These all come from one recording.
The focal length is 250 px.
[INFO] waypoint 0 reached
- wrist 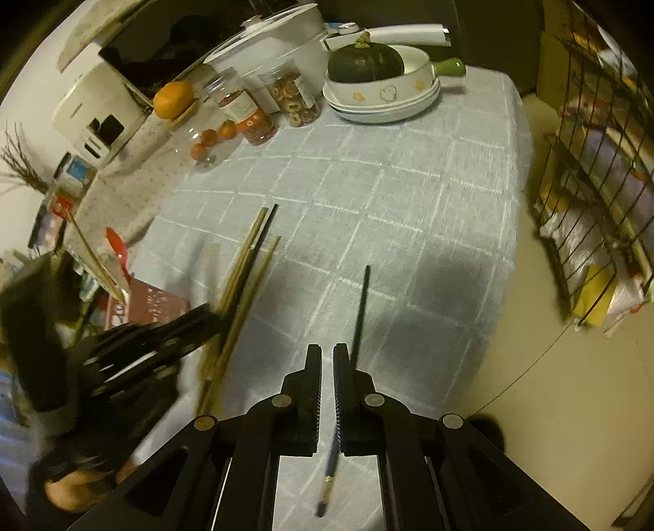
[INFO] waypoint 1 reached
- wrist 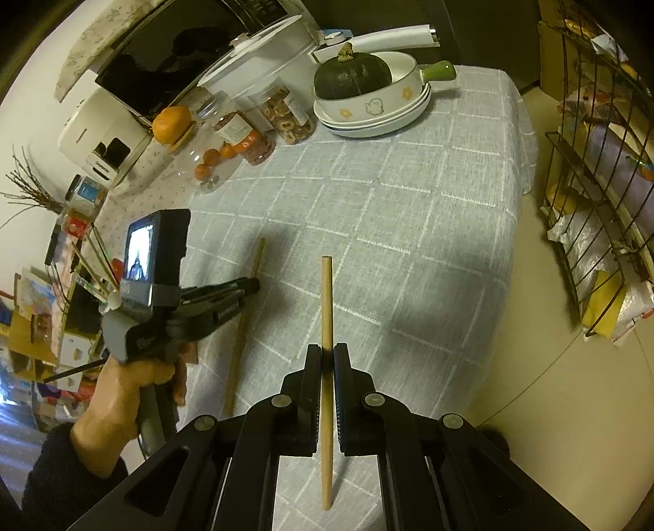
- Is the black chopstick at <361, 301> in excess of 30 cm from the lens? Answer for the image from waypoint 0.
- nope
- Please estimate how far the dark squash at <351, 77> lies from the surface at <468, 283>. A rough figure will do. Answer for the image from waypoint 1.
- ~26 cm
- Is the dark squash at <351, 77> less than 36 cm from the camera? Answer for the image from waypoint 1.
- yep
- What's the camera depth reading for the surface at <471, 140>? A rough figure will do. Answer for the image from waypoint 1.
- ~22 cm
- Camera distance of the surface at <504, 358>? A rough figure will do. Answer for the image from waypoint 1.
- ~35 cm
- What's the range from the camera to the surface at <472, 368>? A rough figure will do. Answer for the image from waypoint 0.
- ~17 cm
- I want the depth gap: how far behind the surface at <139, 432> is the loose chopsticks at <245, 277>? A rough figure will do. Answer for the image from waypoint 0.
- ~20 cm
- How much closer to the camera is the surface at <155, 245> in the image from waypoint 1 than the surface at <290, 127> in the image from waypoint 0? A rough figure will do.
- 21 cm
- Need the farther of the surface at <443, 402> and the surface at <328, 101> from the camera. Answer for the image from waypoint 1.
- the surface at <328, 101>
